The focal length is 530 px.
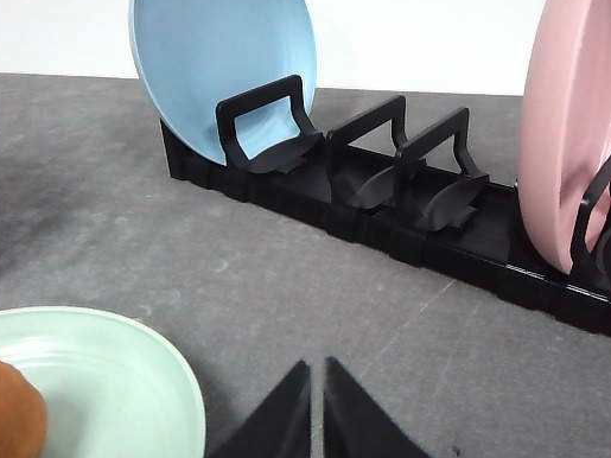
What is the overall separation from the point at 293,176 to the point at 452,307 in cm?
20.4

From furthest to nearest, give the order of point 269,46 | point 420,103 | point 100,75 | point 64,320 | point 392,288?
point 100,75 > point 420,103 > point 269,46 > point 392,288 > point 64,320

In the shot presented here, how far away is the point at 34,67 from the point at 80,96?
158 mm

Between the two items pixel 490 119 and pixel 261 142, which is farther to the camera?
pixel 490 119

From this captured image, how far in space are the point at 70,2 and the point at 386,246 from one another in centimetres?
61.6

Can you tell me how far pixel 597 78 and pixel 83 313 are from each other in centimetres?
35.1

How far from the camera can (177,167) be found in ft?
1.599

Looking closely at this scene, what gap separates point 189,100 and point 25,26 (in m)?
0.483

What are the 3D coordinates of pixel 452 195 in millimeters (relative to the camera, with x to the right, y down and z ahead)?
(111, -25, 403)

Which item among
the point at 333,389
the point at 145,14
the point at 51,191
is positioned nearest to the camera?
the point at 333,389

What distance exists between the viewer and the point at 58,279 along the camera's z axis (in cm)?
36.3

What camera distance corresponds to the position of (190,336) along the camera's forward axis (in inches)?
12.26

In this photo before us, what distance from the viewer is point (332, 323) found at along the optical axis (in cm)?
31.9

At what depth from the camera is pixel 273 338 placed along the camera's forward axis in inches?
12.11

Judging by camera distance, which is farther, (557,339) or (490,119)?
(490,119)

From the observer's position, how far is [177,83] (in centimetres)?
44.1

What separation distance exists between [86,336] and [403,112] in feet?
1.010

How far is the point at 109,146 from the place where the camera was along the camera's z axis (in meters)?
0.566

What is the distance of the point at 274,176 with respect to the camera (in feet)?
1.557

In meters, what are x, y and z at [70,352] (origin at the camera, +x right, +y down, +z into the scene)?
(-0.125, 0.066, 0.287)

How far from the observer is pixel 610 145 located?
0.384 meters

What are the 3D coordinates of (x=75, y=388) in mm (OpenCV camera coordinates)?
(-116, 81, 272)

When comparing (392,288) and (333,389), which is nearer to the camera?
(333,389)
